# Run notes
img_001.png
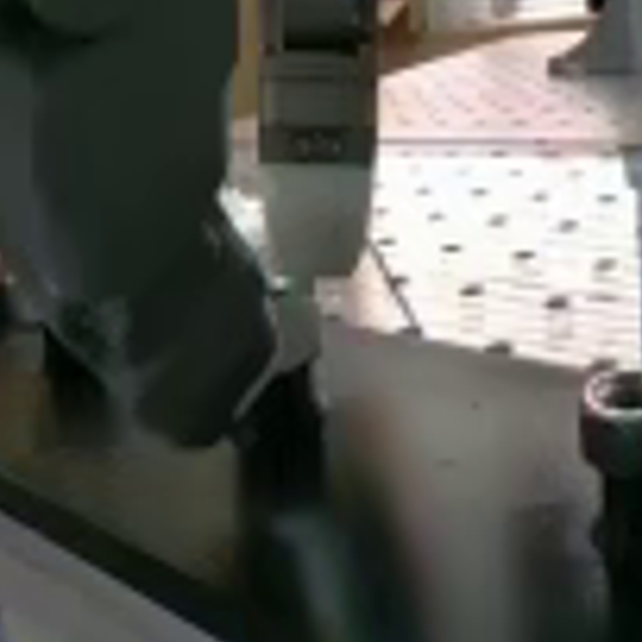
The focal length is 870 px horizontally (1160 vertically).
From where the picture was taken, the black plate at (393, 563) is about 11.5cm away.
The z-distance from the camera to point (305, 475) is 13.9cm.
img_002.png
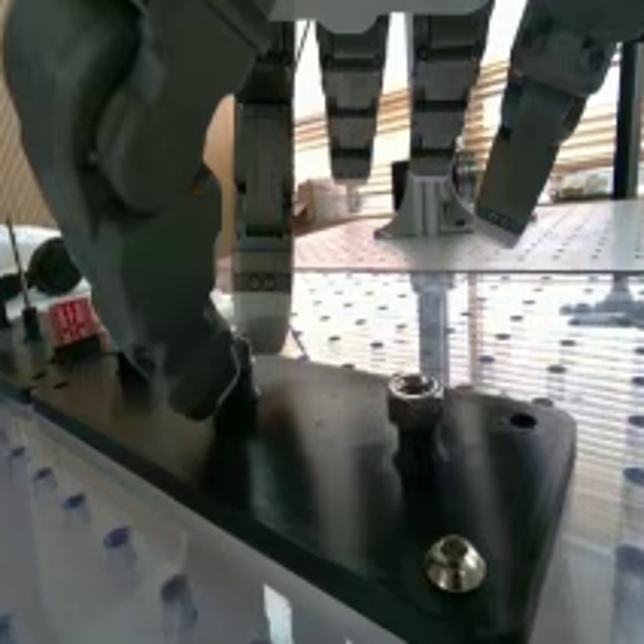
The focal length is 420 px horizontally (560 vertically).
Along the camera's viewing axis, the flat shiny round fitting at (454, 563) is 7.3cm out.
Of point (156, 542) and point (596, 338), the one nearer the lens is point (156, 542).
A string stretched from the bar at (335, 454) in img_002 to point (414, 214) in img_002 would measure 45.5cm.
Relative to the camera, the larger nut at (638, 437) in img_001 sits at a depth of 10.1cm.
